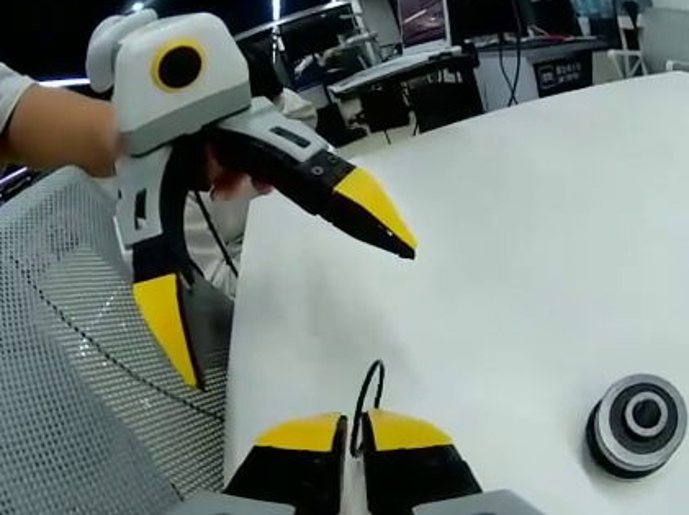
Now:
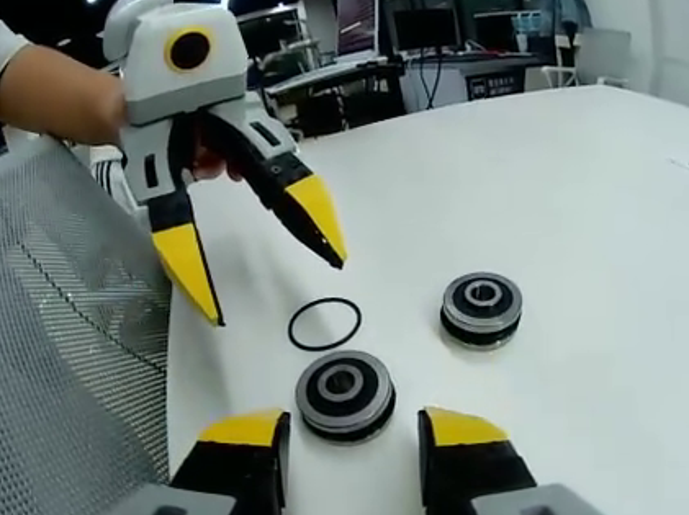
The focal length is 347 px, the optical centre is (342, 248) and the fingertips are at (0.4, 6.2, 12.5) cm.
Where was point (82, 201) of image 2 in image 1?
[108, 240]
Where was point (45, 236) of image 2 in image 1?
[68, 284]
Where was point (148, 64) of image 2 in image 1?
[135, 89]
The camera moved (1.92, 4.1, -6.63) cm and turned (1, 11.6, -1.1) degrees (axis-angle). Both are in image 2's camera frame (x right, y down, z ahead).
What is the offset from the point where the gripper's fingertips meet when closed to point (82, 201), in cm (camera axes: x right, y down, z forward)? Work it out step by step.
Same point in image 1: (108, 240)
Lens distortion: too large to triangulate
Estimated depth ≈ 22.7 cm
Right of the camera ≈ -21.7 cm
Down from the camera ≈ -3.9 cm
From the fingertips = (right, down, depth) - fingertips = (-21.7, -3.9, 22.7) - (0.4, 6.2, 12.5) = (-22.1, -10.1, 10.2) cm
Would closing now pinch that exact spot? no
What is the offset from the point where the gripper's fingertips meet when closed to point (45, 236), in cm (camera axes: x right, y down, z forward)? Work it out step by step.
Same point in image 1: (68, 284)
Lens distortion: large, but it mostly cancels out here
With the camera's turn undone = (68, 284) rotated by (-1, -11.6, 1.1) degrees = (-72, 292)
Shift in x = -72 - 45 = -117 px
Pixels from centre = -72 - 342 = -414 px
Depth = (focal length · move right - pixels from centre · move ahead) / shift = (347 · 1.92 - (-414) · (-6.63)) / (-117) = (666.24 - 2744.82) / (-117) = -2078.58 / (-117) = 17.8 cm
Right of the camera ≈ -21.1 cm
Down from the camera ≈ -0.9 cm
From the fingertips = (right, down, depth) - fingertips = (-21.1, -0.9, 17.8) - (0.4, 6.2, 12.5) = (-21.5, -7.1, 5.3) cm
Would closing now pinch that exact spot? no
